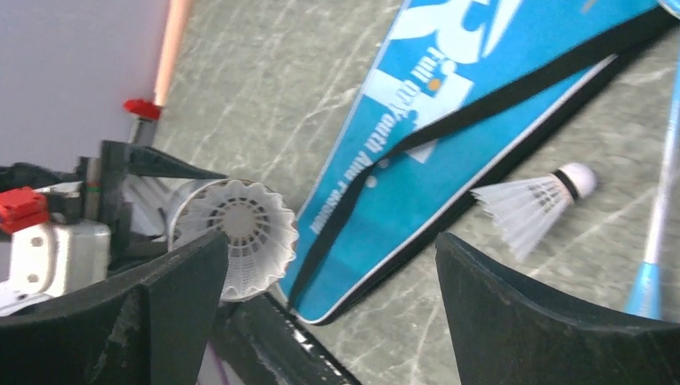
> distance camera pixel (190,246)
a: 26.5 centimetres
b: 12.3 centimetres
b
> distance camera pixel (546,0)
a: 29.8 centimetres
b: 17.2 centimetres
a
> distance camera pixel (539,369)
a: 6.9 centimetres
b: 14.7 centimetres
a
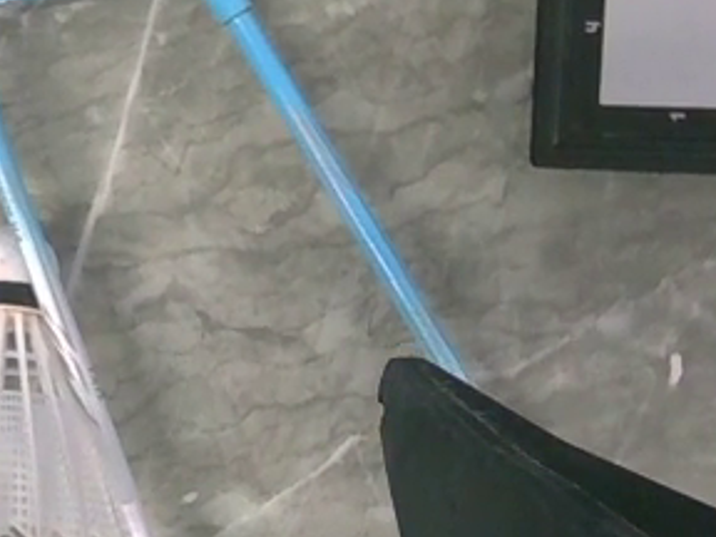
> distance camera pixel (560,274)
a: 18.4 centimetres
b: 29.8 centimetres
b
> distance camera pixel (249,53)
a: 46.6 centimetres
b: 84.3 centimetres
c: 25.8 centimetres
c
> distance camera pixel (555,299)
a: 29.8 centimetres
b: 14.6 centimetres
a
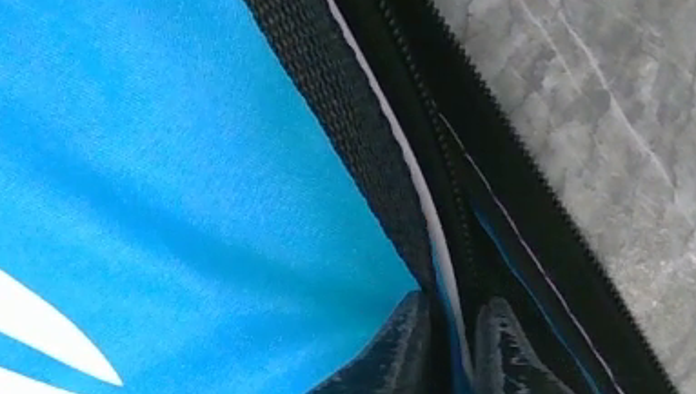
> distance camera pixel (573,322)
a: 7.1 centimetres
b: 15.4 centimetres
b
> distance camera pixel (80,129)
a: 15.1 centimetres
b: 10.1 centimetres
a
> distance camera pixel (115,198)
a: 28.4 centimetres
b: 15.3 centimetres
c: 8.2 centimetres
b
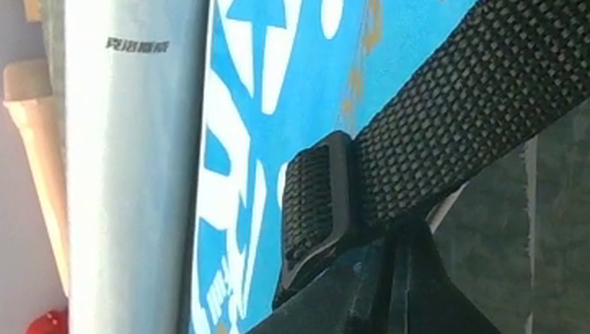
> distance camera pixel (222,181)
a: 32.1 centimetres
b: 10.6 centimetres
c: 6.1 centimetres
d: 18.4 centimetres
a
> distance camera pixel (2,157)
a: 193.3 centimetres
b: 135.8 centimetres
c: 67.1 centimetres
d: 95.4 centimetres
c
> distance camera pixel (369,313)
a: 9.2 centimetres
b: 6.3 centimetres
a
